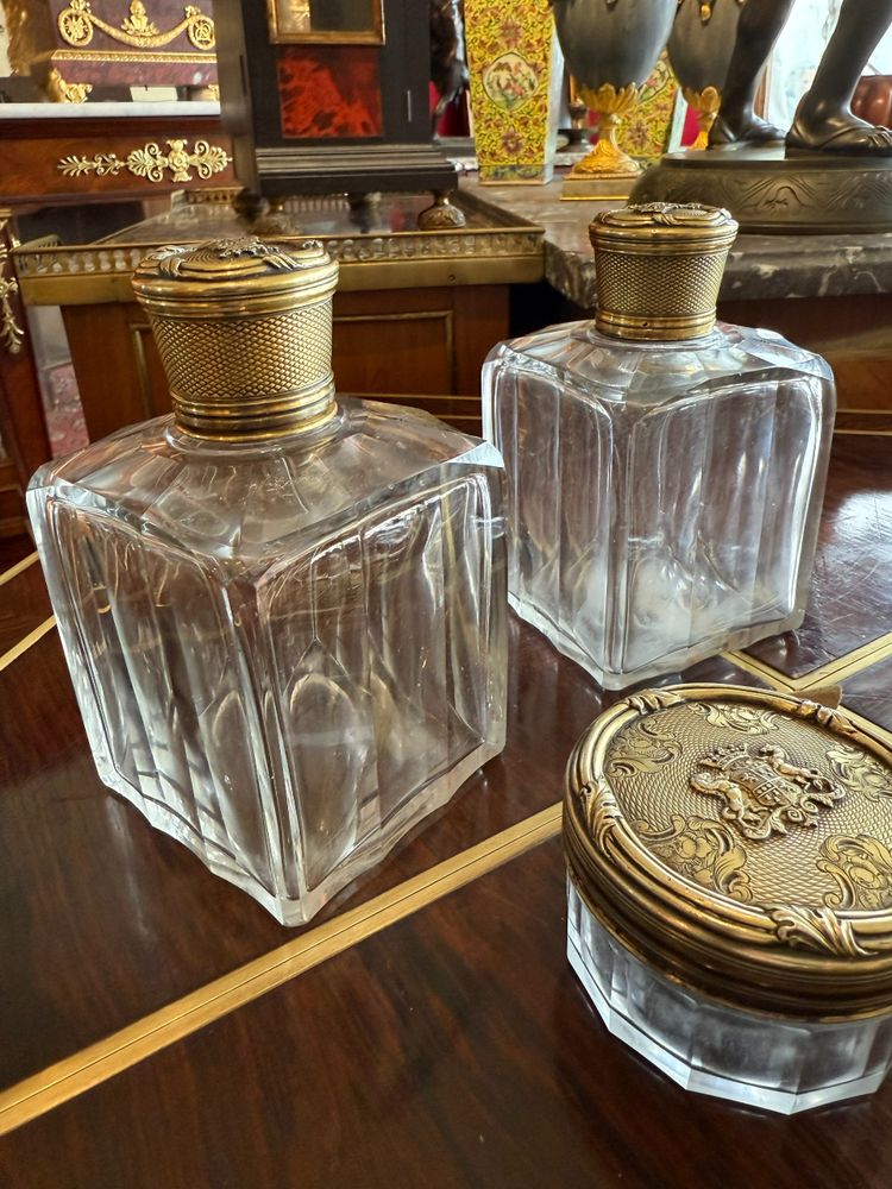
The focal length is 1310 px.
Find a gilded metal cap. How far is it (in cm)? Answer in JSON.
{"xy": [243, 335], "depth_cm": 33.0}
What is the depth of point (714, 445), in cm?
44.4
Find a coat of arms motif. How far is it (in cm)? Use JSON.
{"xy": [764, 788], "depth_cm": 31.0}
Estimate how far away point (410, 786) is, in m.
0.383
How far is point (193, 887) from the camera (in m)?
0.362
